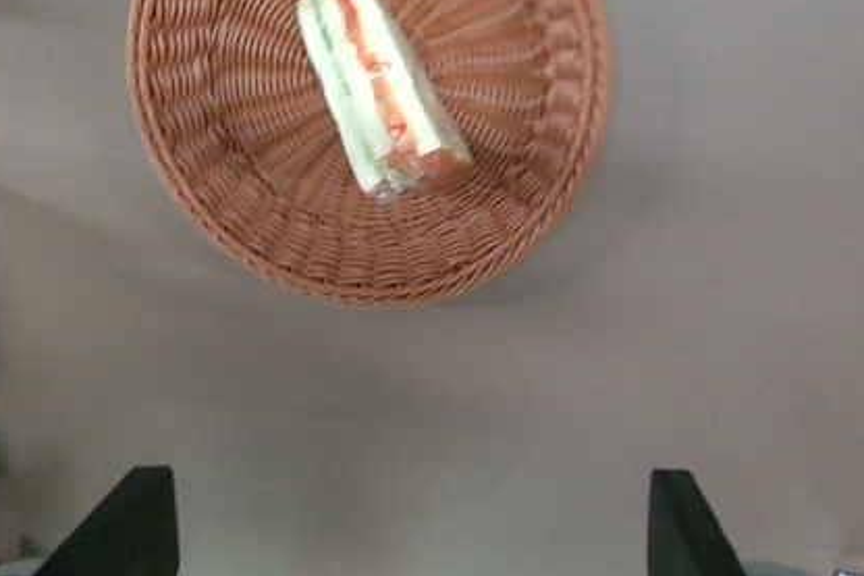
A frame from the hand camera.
In the camera image, if the gripper moves a little to the right, is it moving toward or away from the sandwich?
(1) away from
(2) toward
1
To grab the sandwich, should the gripper head left or right in the camera's view?
(1) left
(2) right
1
